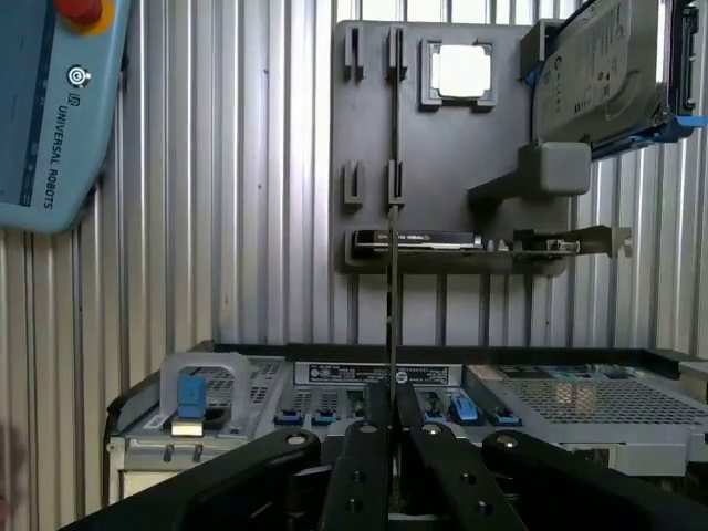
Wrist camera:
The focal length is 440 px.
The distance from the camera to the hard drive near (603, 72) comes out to 27.9 centimetres.
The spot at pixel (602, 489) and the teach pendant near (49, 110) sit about 40.9 centimetres from each other.
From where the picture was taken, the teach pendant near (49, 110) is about 33.0 centimetres away.
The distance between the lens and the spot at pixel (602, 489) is 8.2 centimetres.
